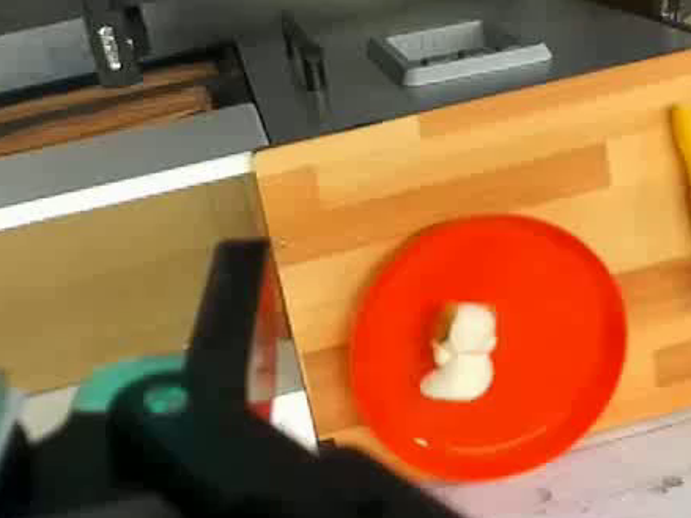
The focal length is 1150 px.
Looking at the picture, what's the actual width of the orange plate?
(A) 347 mm
(B) 684 mm
(C) 176 mm
-> (C) 176 mm
what depth is the orange plate at
(A) 1406 mm
(B) 748 mm
-> (B) 748 mm
